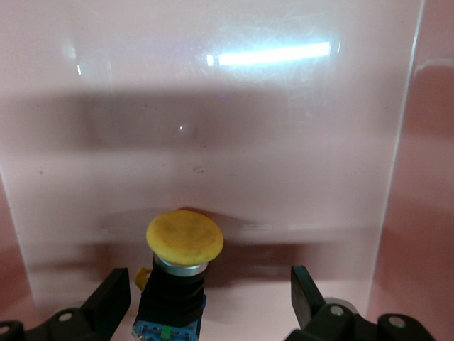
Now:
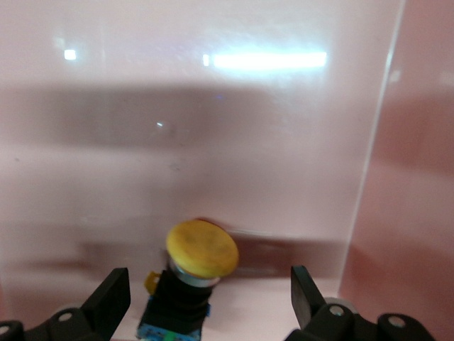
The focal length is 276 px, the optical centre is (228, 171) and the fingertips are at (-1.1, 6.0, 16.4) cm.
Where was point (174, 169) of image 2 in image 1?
[199, 171]
